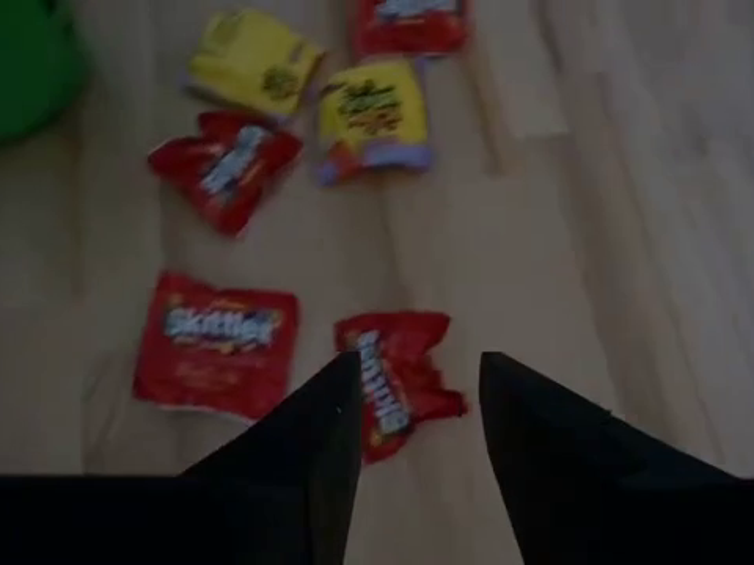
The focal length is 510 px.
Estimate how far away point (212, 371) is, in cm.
27.3
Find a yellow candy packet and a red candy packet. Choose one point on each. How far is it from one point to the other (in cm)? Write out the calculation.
Yellow candy packet: at (253, 63), depth ≈ 32.9 cm
Red candy packet: at (393, 338), depth ≈ 27.4 cm
Gap in the image plane ≈ 19.3 cm
Depth gap = 32.9 - 27.4 = 5.5 cm
Straight-line distance = sqrt(gap in the image plane^2 + depth gap^2) = sqrt(19.3^2 + 5.5^2) = 20.1 cm
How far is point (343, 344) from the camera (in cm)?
28.7
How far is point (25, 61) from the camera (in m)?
0.27
